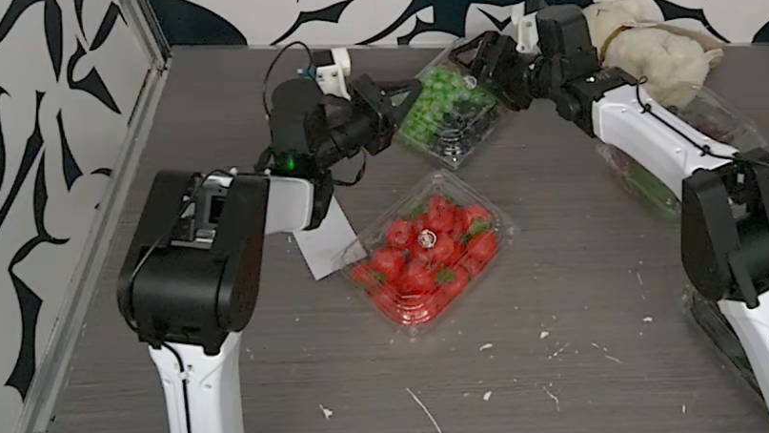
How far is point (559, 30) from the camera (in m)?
0.86
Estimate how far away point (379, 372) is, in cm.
88.9
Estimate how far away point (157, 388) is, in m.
0.59
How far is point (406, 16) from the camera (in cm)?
122.6
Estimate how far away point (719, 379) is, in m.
0.88
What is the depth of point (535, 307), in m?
0.94
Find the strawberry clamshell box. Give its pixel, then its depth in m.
(445, 241), 0.914 m
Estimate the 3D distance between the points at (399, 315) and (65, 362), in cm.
43.8
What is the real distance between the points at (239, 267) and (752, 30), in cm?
100.0
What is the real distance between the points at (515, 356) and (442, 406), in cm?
10.7
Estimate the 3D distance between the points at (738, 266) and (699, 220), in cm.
5.9
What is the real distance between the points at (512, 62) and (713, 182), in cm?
35.5
